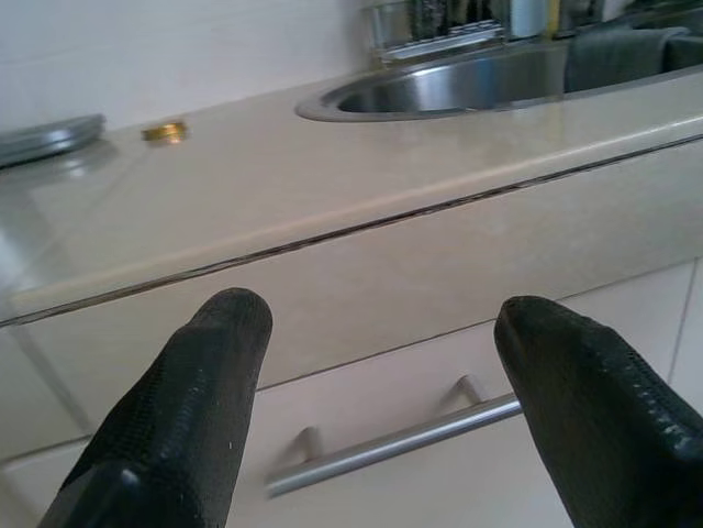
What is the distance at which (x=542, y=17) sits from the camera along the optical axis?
0.69m

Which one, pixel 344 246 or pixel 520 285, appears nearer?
pixel 344 246

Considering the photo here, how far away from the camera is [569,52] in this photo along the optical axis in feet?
1.99

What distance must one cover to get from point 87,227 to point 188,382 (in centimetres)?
24.0

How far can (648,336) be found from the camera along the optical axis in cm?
29.1

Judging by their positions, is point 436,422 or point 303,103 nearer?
point 436,422

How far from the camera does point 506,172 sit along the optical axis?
0.21 m

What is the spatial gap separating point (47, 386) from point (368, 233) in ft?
0.55

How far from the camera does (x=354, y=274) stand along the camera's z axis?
0.21m

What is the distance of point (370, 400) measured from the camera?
0.851ft

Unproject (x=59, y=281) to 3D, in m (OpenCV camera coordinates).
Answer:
(-0.130, 0.007, 0.197)

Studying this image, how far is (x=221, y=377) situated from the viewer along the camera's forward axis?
7.0 cm

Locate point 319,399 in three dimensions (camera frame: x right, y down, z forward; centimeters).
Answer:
(-1.9, 7.6, 25.2)

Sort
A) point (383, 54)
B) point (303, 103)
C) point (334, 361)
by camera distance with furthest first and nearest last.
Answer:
point (383, 54), point (303, 103), point (334, 361)

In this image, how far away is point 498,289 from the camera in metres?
0.24

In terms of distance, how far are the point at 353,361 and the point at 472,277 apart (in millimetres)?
77

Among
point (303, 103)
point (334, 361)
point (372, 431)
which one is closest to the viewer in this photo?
point (334, 361)

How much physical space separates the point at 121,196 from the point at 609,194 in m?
0.30

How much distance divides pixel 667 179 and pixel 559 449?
208 millimetres

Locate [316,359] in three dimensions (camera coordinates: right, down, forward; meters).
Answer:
(-0.019, 0.049, 0.234)

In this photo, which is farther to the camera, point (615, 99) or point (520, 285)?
point (615, 99)

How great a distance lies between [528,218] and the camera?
22.0 cm

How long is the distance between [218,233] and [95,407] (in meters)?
0.11
